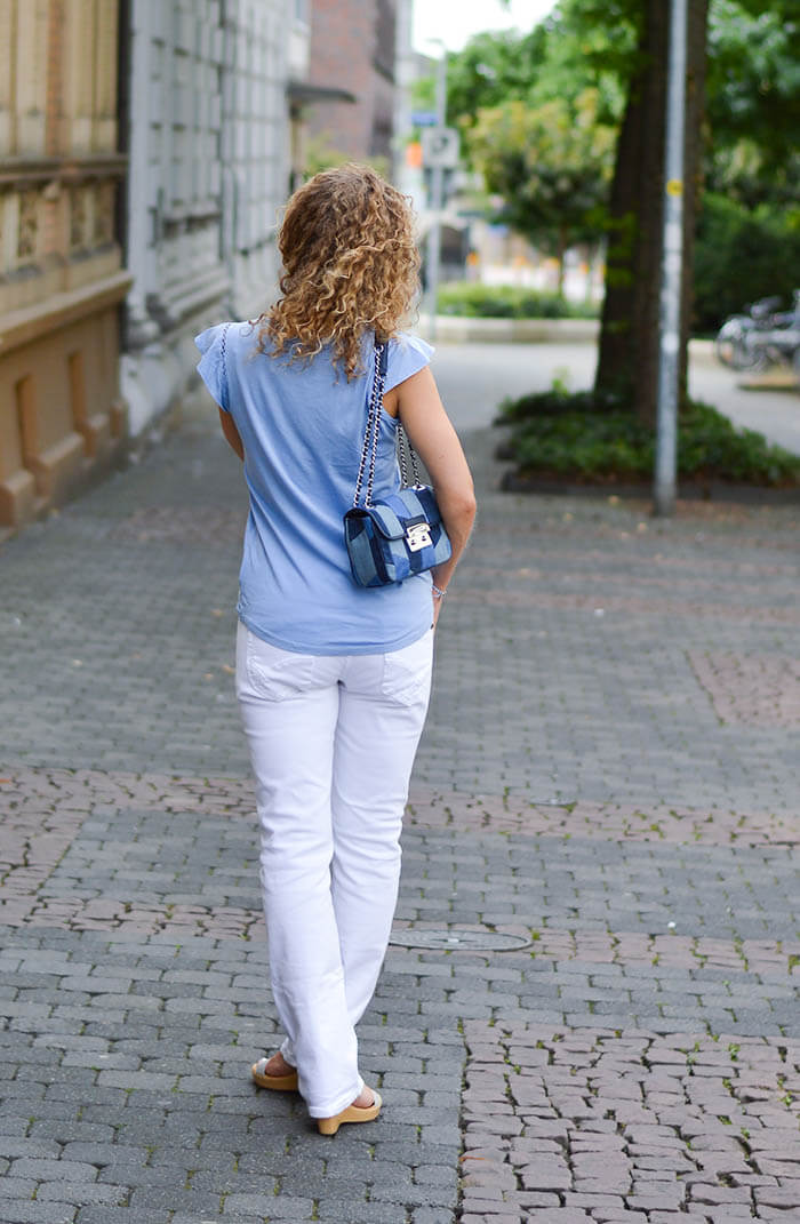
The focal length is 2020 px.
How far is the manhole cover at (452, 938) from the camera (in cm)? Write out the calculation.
Edges: (391, 939), (532, 941)
Physical size ≈ 38.5 cm
Apparent size = √((532 − 391)² + (941 − 939)²) = 141 px
Distance from the camera = focal length × physical size ÷ apparent size = 2020 × 38.5 ÷ 141 = 551.6 cm
